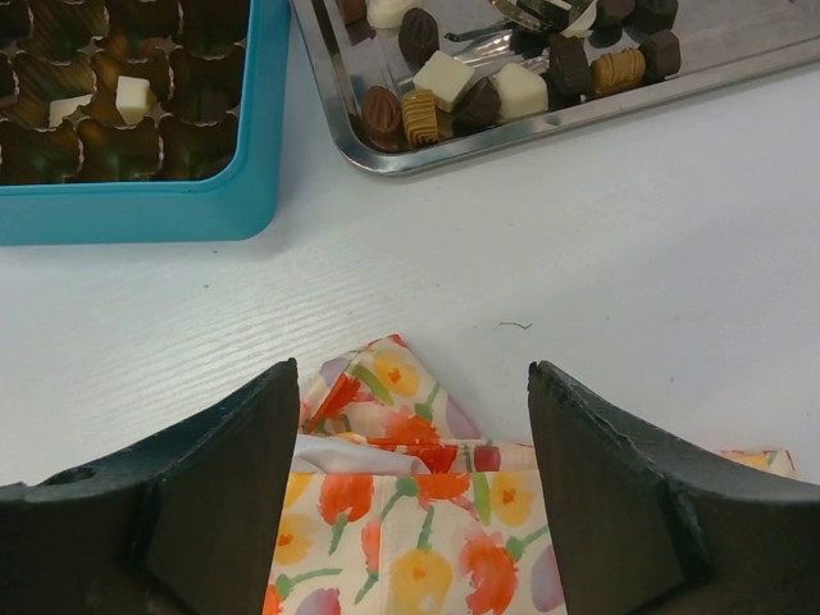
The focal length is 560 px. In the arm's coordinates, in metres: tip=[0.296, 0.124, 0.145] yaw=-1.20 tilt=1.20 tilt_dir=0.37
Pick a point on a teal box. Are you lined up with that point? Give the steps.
Teal box: pixel (218, 208)
Where the gripper would land, going straight down: (414, 423)
Gap right in the image ≈ -0.099 m
Gap up in the image ≈ 0.105 m
Image right, in the arm's axes = (cos(yaw), sin(yaw)) = (cos(-1.20), sin(-1.20)) = (0.362, -0.932)
Image up, in the arm's axes = (-sin(yaw), cos(yaw)) = (0.932, 0.362)
Move = gap right * image right + gap up * image up = -0.099 * (0.362, -0.932) + 0.105 * (0.932, 0.362) = (0.062, 0.130) m
New position = tip + move = (0.296, 0.124) + (0.062, 0.130) = (0.358, 0.254) m
Length of the move = sqrt(0.062^2 + 0.130^2) = 0.144 m
Lined up (within 0.02 m)? 0.144 >= 0.02, so no
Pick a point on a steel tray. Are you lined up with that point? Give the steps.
Steel tray: pixel (746, 37)
Where the gripper would land, going straight down: (414, 423)
Gap right in the image ≈ 0.209 m
Gap up in the image ≈ 0.239 m
Image right, in the arm's axes = (cos(yaw), sin(yaw)) = (cos(-1.20), sin(-1.20)) = (0.362, -0.932)
Image up, in the arm's axes = (-sin(yaw), cos(yaw)) = (0.932, 0.362)
Move = gap right * image right + gap up * image up = 0.209 * (0.362, -0.932) + 0.239 * (0.932, 0.362) = (0.298, -0.108) m
New position = tip + move = (0.296, 0.124) + (0.298, -0.108) = (0.594, 0.016) m
Length of the move = sqrt(0.298^2 + (-0.108)^2) = 0.317 m
Lined up (within 0.02 m)? 0.317 >= 0.02, so no
